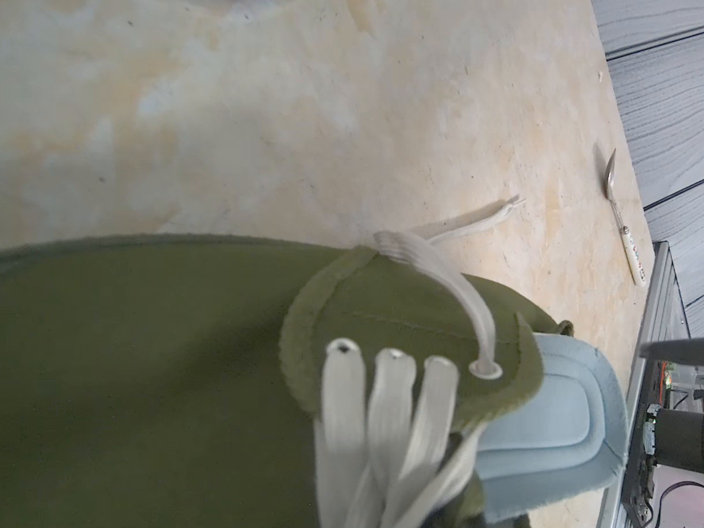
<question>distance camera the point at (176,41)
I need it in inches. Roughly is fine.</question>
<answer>5 in from the camera.</answer>
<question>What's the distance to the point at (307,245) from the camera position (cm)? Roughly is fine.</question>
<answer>15 cm.</answer>
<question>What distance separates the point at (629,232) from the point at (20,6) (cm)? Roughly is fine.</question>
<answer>Roughly 50 cm.</answer>
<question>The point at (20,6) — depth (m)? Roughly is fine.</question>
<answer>Its depth is about 0.12 m.</answer>
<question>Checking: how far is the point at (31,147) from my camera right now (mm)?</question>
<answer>It's roughly 116 mm from the lens.</answer>
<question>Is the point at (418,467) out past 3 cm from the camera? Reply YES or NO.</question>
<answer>YES</answer>
